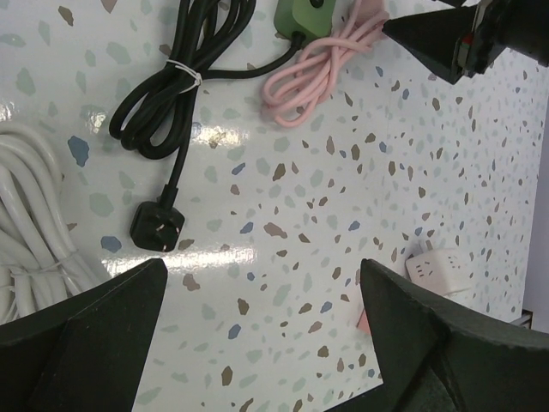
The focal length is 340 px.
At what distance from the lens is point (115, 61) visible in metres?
0.25

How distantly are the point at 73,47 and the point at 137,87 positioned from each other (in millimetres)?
59

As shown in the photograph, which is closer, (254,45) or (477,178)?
(254,45)

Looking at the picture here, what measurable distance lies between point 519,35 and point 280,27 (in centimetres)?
19.4

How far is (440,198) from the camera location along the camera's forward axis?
0.51m

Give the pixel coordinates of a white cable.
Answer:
(26, 223)

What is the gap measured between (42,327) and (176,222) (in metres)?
0.19

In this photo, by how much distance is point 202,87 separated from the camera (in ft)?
0.94

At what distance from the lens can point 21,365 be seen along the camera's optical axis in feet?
0.21

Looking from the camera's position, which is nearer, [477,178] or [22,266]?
[22,266]

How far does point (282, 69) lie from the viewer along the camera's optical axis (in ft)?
1.07

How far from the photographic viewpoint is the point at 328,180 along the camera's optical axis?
37.8 cm

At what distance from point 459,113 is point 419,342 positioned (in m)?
0.52

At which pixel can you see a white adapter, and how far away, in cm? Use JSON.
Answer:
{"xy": [437, 267], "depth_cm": 43.4}

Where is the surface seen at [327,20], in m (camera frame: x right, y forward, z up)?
(0.045, 0.316, 0.180)

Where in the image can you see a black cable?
(164,95)

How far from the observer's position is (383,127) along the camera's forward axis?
419mm

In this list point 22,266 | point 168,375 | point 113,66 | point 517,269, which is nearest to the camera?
point 22,266

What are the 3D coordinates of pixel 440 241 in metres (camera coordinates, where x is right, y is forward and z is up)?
(0.252, 0.522, -0.052)

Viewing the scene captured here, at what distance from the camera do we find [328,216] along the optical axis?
38.4cm
